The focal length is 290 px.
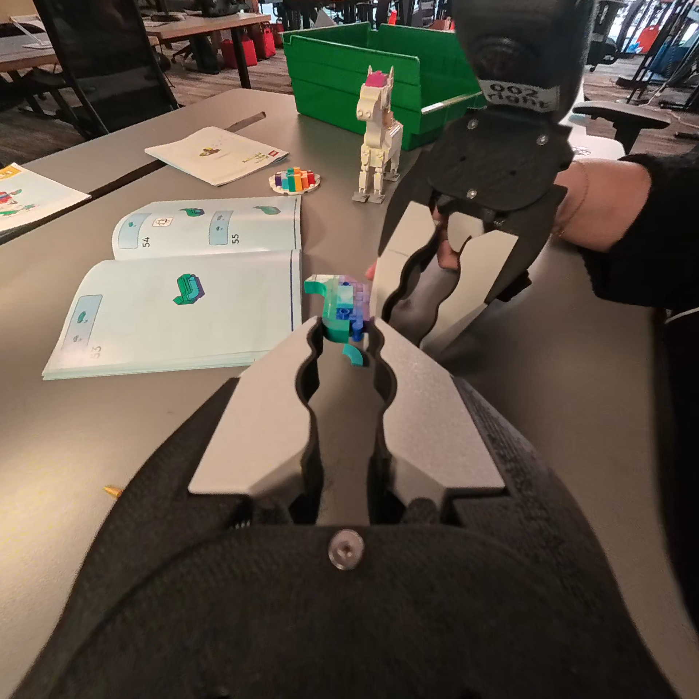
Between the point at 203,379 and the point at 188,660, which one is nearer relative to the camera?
the point at 188,660

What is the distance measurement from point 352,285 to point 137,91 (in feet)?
7.47

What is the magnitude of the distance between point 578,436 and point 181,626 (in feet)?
0.69

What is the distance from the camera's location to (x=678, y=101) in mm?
3415

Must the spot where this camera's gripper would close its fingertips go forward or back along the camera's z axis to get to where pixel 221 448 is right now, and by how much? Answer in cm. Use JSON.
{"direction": "back", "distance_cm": 8.0}

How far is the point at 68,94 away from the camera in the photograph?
2903mm

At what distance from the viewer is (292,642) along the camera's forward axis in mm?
41

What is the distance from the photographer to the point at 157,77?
64.02 inches

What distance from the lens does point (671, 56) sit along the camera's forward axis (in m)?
3.62

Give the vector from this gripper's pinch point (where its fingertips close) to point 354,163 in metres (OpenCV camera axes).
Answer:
(0.007, -0.246, 0.260)

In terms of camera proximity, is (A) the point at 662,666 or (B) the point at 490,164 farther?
(B) the point at 490,164

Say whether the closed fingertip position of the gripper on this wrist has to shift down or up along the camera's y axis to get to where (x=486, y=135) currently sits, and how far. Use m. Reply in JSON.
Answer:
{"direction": "up", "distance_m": 0.109}

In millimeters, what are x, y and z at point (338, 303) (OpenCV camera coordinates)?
(-5, -22, 142)

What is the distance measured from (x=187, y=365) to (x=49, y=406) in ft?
0.27

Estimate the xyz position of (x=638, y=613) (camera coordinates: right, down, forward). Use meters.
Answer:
(0.125, 0.114, 0.127)

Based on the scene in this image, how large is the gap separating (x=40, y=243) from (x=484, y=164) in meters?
0.40

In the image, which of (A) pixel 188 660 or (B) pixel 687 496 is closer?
(A) pixel 188 660

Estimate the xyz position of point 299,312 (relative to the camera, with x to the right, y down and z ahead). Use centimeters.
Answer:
(-3.8, -2.8, 22.0)

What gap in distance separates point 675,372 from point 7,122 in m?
4.94

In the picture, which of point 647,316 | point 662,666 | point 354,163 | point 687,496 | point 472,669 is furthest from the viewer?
point 354,163

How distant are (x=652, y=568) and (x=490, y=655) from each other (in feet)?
0.55

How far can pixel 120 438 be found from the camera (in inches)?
6.77

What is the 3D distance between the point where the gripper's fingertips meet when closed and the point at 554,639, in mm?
128

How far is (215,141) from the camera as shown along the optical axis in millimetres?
449

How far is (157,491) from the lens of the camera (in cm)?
6.2

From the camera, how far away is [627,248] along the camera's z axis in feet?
0.75

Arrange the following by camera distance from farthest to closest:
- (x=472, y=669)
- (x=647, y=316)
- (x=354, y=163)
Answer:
(x=354, y=163) → (x=647, y=316) → (x=472, y=669)
